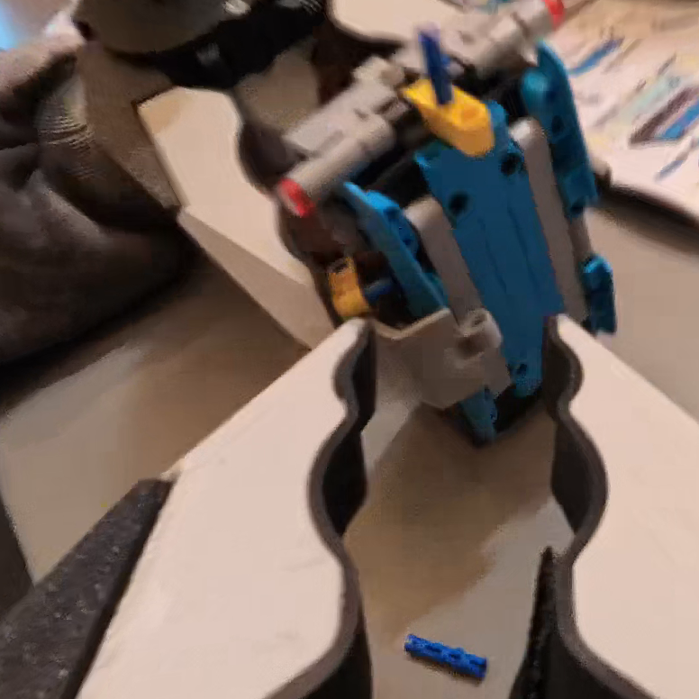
The distance between the camera and the point at (85, 79) comes out to 23.1 cm.
The camera depth at the point at (658, 457) is 9.0 cm.
Looking through the camera, the point at (618, 241) is about 26.8 cm away.
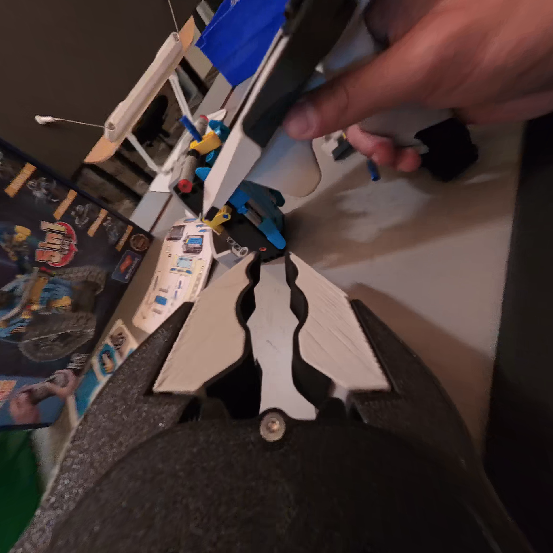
The distance between the camera and the point at (204, 385) comes out to 6.4 cm.
The camera depth at the point at (65, 148) is 35.7 cm.
Looking through the camera, the point at (402, 333) is about 14.3 cm away.
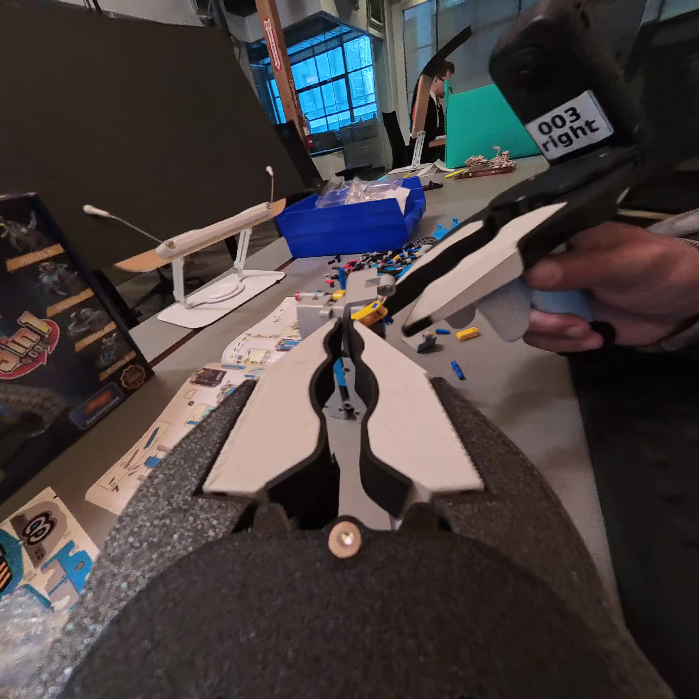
The distance between the camera and the point at (503, 253) comes out to 14.2 cm.
The camera depth at the point at (588, 568) is 5.2 cm.
Looking through the camera, the point at (54, 656) is about 4.2 cm away.
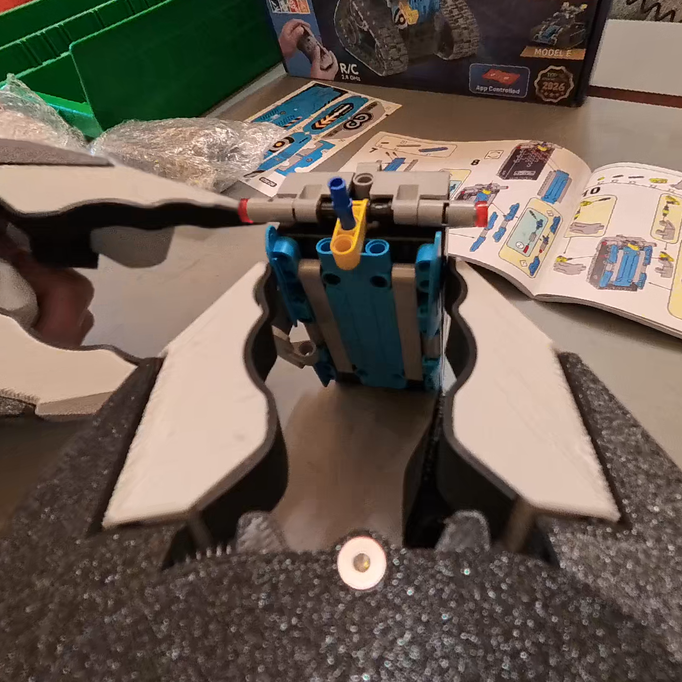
The distance between the camera and the point at (309, 521) comes out to 18.5 cm.
The camera depth at the point at (92, 428) is 7.9 cm.
Looking through the camera, the point at (250, 220) is about 13.3 cm away.
